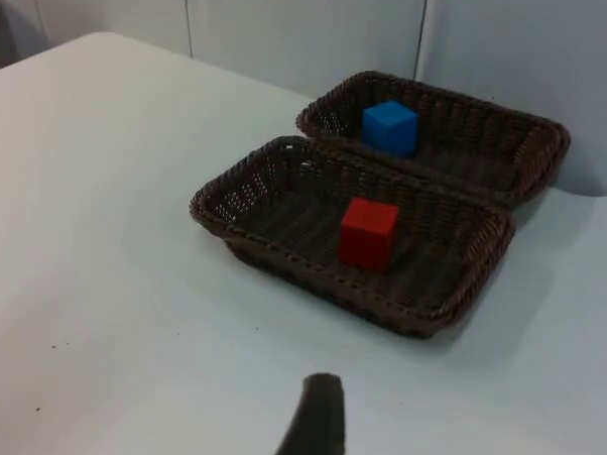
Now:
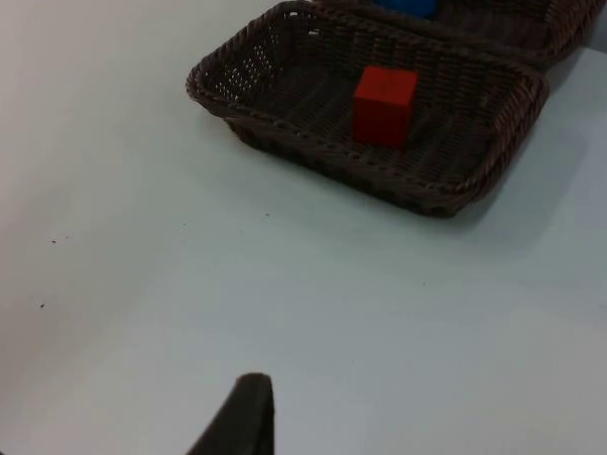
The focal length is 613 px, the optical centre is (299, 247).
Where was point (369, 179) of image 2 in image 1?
[352, 300]
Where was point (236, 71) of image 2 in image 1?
[235, 194]
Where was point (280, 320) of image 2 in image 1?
[264, 433]
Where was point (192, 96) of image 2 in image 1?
[194, 217]
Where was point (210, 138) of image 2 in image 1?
[207, 253]
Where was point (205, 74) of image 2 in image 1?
[207, 197]
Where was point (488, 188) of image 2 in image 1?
[460, 315]
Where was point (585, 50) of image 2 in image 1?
[551, 190]
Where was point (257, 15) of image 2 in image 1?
[257, 147]
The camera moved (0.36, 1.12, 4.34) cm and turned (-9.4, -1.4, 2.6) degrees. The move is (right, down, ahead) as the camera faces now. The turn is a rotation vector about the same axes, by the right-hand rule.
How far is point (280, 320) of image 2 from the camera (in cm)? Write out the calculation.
In image 1: (264, 433)
Lens distortion: small
Corrected for the turn = (264, 433) rotated by (9.4, 1.4, -2.6) degrees = (286, 328)
Shift in y = 328 - 320 = 8 px, too small to triangulate
Depth by eye ≈ 46.2 cm
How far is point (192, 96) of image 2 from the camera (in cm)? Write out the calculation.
In image 1: (194, 217)
Lens distortion: small
Corrected for the turn = (194, 217) rotated by (9.4, 1.4, -2.6) degrees = (204, 119)
Shift in y = 119 - 96 = 23 px
Pixels from centre = 119 - 247 = -128 px
Depth = (focal length · move down - pixels from centre · move ahead) / shift = (613 · 1.12 - (-128) · 4.34) / 23 = (686.56 - (-555.52)) / 23 = 1242.08 / 23 = 54.0 cm
